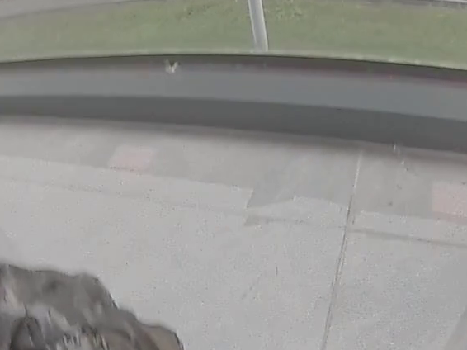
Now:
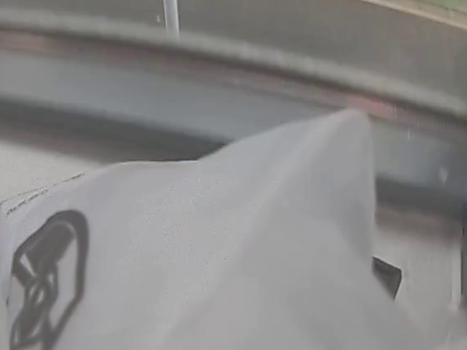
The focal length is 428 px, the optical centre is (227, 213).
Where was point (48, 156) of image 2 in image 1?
[245, 144]
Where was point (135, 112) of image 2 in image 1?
[320, 100]
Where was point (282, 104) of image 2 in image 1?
[429, 88]
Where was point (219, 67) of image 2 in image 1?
[376, 69]
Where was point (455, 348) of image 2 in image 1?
out of view
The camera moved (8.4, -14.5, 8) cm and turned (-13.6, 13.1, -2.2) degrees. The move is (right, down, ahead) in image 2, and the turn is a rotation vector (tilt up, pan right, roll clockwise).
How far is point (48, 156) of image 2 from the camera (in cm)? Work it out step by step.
Match in image 1: (245, 144)
Lens distortion: too large to triangulate
Depth by eye: about 38.5 cm
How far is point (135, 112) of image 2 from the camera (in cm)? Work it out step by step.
Match in image 1: (320, 100)
Lens distortion: small
Without the rotation = (320, 100) rotated by (13.6, -13.1, 2.2) degrees = (231, -12)
Disparity in y = -12 - 112 = -124 px
Pixels from centre = -12 - 213 = -225 px
Depth = (focal length * move down - pixels from centre * move ahead) / disparity = (428 * (-14.5) - (-225) * 8) / (-124) = (-6206 - (-1800)) / (-124) = -4406 / (-124) = 35.5 cm
